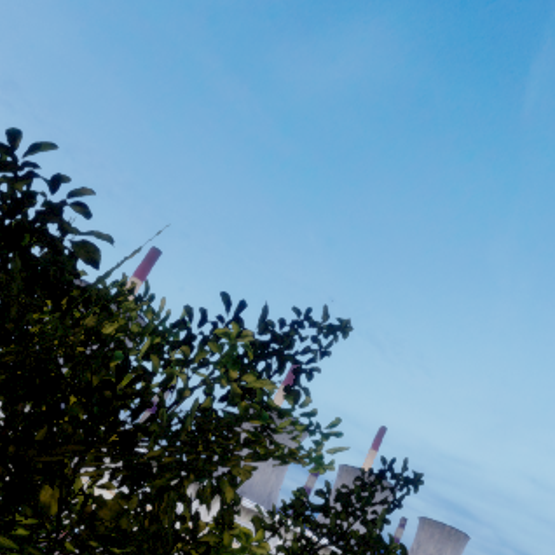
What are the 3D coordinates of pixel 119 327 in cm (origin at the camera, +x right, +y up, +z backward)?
(-107, -42, -428)

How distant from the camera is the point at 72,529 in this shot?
3.64 metres

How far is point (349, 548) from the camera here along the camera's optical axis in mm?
5698

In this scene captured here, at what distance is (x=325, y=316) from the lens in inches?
252

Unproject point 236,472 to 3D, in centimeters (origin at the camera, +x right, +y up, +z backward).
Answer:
(-28, -140, -386)

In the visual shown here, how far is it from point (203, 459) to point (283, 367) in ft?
4.25

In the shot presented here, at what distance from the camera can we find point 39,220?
13.2 feet

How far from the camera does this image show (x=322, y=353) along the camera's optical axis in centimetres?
610

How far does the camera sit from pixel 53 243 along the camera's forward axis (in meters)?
4.02

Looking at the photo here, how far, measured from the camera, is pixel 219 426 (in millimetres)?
4046

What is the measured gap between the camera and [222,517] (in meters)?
4.03

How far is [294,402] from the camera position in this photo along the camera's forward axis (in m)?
5.40

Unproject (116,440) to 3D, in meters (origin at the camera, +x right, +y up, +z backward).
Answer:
(-0.94, -1.02, -3.47)
